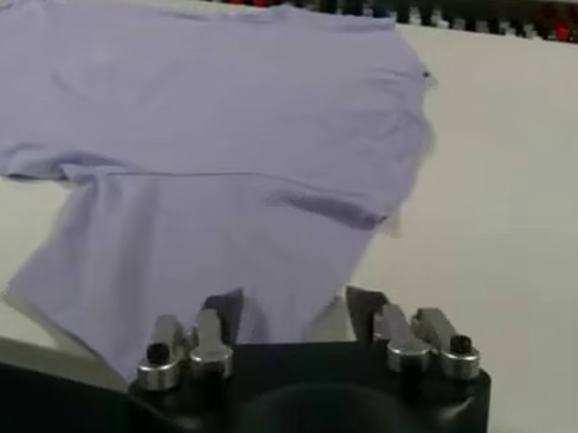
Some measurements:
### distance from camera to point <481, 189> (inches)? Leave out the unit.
12.7

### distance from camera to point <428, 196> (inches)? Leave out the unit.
12.2

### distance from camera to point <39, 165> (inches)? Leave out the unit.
12.0

